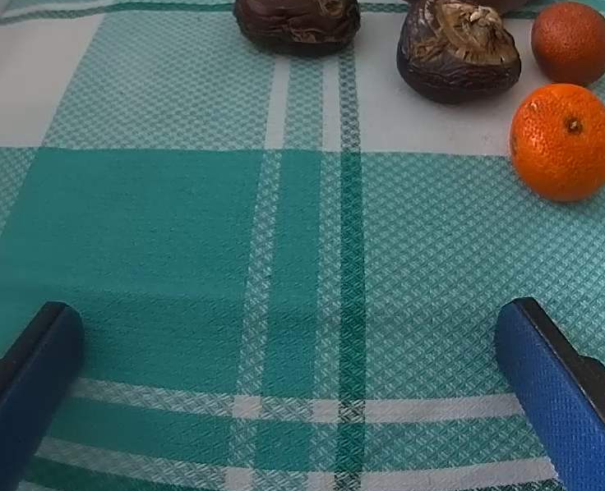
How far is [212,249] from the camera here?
0.420 ft

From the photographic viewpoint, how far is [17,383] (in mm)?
78

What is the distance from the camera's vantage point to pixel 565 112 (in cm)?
12.0

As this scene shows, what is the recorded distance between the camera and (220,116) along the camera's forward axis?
153 mm

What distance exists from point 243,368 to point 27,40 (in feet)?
0.548

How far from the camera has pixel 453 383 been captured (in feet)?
0.356

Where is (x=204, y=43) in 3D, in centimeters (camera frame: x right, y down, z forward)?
(-3.6, -7.3, 17.3)

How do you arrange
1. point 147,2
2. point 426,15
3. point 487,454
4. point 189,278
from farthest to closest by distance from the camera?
point 147,2 > point 426,15 > point 189,278 > point 487,454

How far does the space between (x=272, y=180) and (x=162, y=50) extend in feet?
0.247

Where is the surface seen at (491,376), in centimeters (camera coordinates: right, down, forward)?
(4.3, 3.1, 10.9)

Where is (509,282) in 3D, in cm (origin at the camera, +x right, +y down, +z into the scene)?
(5.2, 1.1, 12.1)

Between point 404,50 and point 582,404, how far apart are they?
0.385 ft

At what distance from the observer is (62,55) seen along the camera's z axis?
0.568ft

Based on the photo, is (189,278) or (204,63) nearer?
(189,278)

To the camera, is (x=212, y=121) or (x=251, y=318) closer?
(x=251, y=318)

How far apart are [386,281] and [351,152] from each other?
4.2 cm

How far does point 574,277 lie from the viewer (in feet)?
0.393

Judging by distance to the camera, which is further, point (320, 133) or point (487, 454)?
point (320, 133)

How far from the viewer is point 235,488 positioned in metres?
0.097

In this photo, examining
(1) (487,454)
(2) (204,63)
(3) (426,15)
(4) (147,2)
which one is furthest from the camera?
(4) (147,2)

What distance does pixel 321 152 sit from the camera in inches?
5.68
